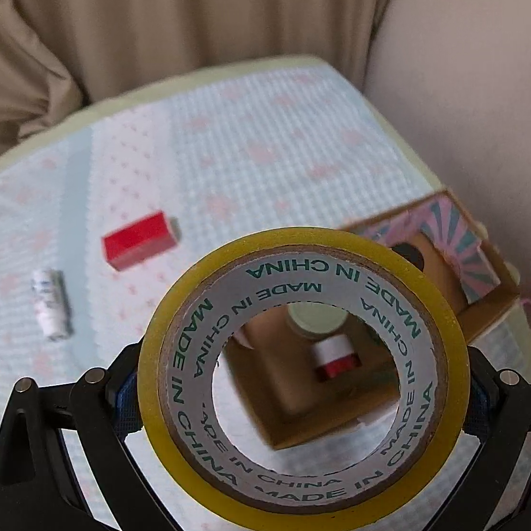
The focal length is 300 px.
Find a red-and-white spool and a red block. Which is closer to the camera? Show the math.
Red-and-white spool: pixel (336, 354), depth ≈ 29.8 cm
Red block: pixel (139, 240), depth ≈ 36.9 cm
Depths: 29.8 < 36.9
Answer: red-and-white spool
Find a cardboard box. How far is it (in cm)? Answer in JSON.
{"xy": [490, 309], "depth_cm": 29.9}
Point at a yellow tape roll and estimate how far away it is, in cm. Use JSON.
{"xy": [304, 376], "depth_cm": 32.5}
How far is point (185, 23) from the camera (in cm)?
51.5
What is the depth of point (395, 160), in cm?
51.5
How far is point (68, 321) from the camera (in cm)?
33.2
